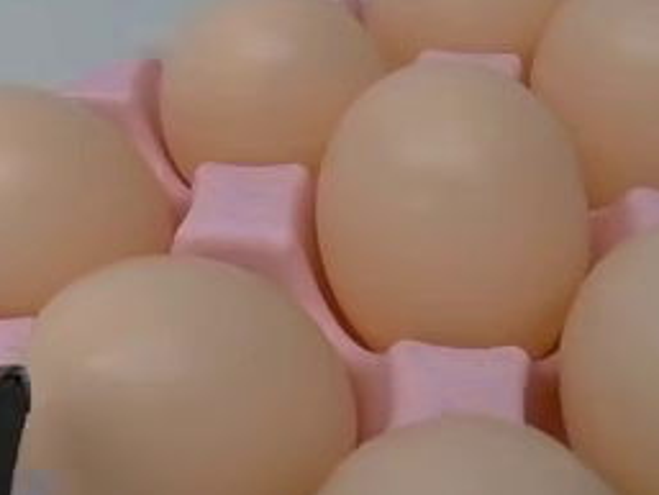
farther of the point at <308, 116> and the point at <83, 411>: point at <308, 116>
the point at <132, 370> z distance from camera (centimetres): 11.4
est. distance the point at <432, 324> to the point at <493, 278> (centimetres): 1.0
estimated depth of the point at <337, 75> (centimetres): 16.1
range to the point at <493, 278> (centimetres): 13.5
